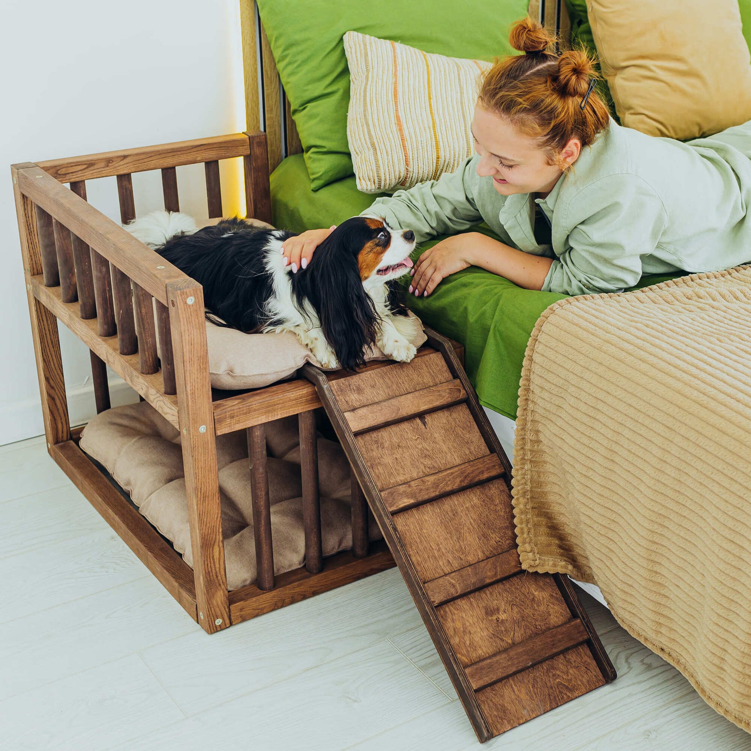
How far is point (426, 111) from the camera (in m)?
1.706
